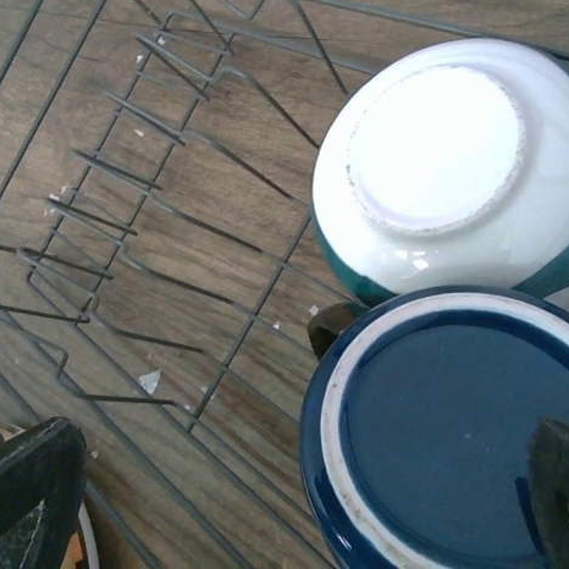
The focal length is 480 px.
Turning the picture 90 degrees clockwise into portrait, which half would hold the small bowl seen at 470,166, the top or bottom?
bottom
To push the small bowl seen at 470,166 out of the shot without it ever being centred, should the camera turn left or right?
left
